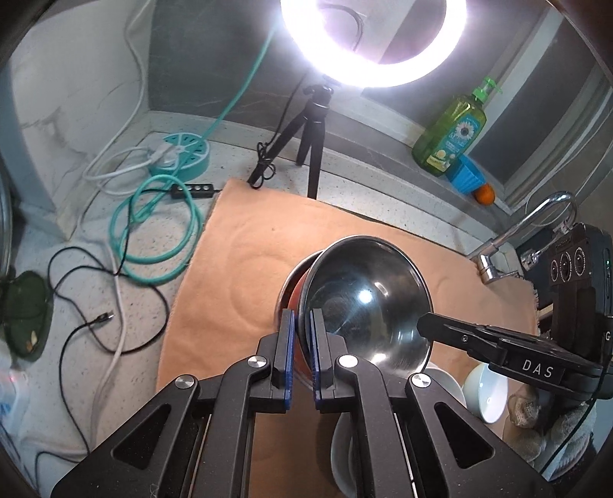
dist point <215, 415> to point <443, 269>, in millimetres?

Roughly 446 millimetres.

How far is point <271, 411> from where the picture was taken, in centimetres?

Roughly 6.7 centimetres.

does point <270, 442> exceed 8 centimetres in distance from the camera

Yes.

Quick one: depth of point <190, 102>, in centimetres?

Roughly 35.2 centimetres.

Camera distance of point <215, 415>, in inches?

Roughly 2.1 inches.

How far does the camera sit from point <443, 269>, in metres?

Roughly 0.388 metres.

